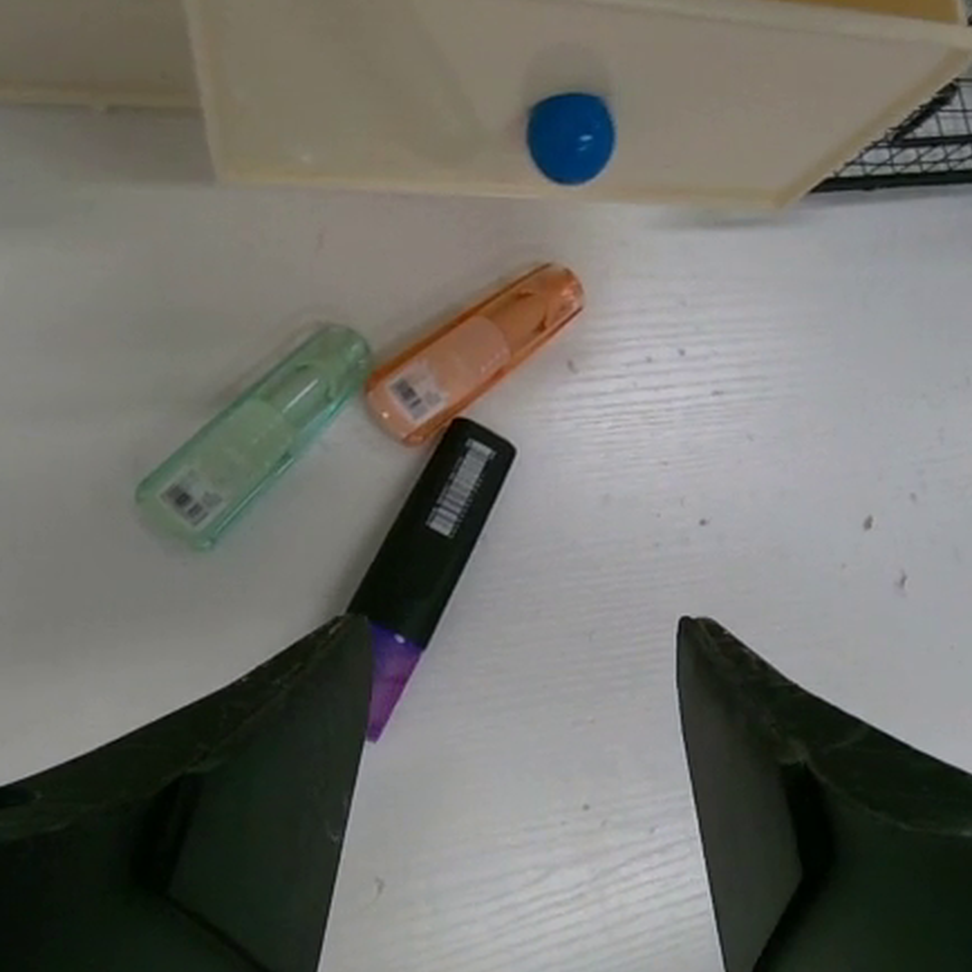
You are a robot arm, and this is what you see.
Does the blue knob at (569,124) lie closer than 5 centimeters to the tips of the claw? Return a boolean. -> False
